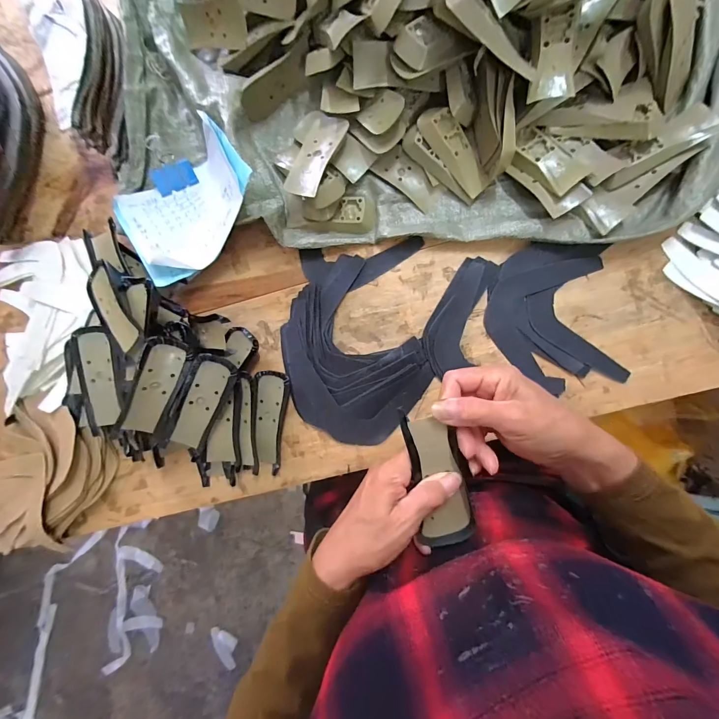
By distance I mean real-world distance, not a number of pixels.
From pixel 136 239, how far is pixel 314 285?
0.742 feet

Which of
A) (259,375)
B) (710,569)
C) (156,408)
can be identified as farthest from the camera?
(259,375)

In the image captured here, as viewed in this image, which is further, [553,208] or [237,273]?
[237,273]

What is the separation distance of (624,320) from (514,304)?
0.398 ft

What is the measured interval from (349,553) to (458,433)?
4.87 inches

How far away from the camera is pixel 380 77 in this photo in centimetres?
37.5

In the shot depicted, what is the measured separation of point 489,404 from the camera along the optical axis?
25.3 cm

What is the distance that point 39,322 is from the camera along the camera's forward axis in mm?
409

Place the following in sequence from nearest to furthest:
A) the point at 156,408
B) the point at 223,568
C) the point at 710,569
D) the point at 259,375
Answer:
1. the point at 710,569
2. the point at 156,408
3. the point at 259,375
4. the point at 223,568

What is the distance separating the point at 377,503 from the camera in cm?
25.4

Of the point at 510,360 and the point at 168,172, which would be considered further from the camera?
the point at 168,172

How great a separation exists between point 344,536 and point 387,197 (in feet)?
1.192

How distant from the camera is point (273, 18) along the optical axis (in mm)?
395

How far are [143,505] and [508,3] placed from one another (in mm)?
662

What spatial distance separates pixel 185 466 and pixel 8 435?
253 mm

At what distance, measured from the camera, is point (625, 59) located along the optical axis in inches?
13.61

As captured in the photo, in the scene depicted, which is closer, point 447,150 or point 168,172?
point 447,150

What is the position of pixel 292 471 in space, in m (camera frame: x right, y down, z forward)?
(-0.080, 0.133, 0.395)

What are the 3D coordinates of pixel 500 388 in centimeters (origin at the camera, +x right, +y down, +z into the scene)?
(11.1, 2.3, 26.3)

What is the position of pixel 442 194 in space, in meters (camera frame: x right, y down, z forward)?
(0.100, -0.199, 0.401)

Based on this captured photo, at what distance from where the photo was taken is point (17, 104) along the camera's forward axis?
0.441 meters

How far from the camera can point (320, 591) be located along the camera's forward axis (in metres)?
0.247

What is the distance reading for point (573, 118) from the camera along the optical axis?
0.362 meters
